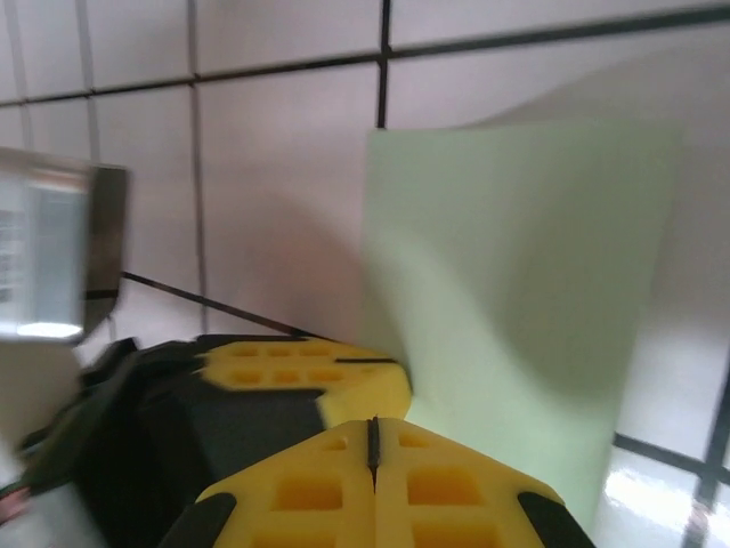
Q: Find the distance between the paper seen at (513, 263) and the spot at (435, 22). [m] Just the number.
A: 0.072
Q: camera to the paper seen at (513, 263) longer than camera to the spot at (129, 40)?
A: No
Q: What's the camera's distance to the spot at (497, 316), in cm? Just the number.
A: 13.1
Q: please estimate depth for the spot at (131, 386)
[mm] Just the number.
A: 129
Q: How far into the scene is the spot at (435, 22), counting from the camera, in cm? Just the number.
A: 12.7
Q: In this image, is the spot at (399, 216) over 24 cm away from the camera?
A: No
